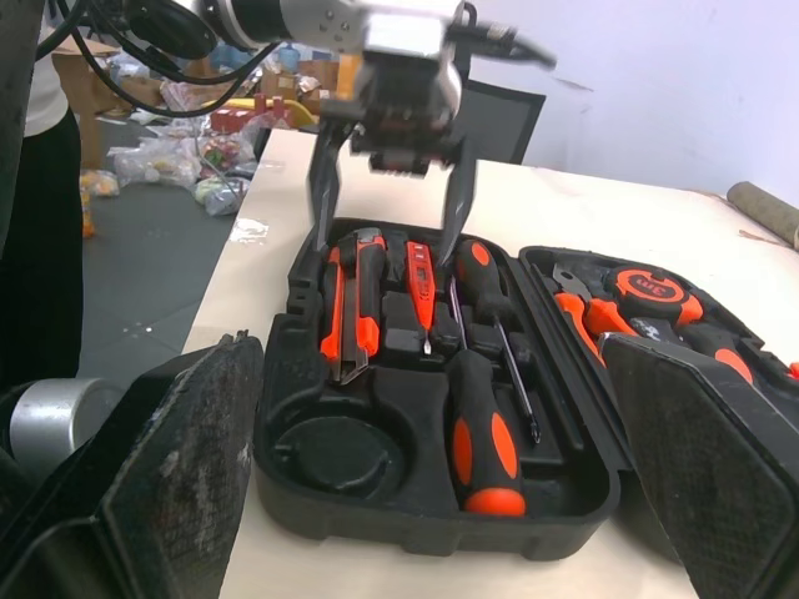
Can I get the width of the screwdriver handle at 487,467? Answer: About 2.5 centimeters
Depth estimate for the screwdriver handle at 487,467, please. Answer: About 19.4 centimeters
